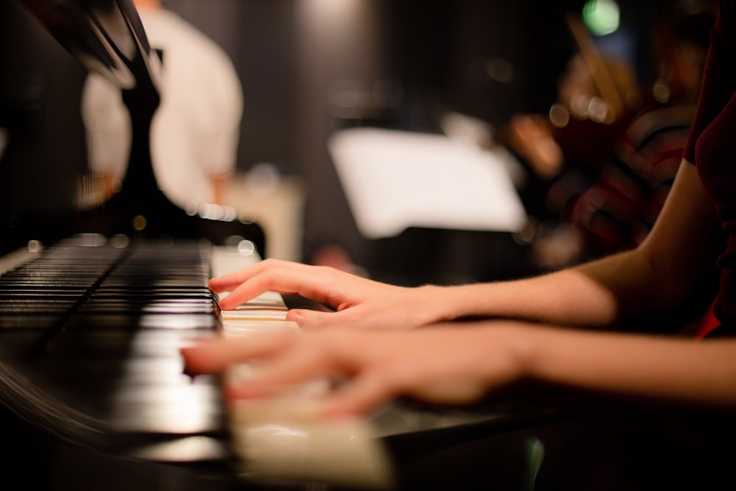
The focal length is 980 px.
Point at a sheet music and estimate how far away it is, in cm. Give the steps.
Position in the image: (424, 182)
Edge pixels: (334, 163), (521, 203)
Size in pixels = sqrt((521 - 334)^2 + (203 - 163)^2) = 191 px
Physical size: about 40.0 cm
Depth = focal length * physical size / size in pixels = 980 * 40.0 / 191 = 205.2 cm
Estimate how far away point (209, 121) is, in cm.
181.2
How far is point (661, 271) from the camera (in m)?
0.80
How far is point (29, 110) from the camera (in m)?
1.56
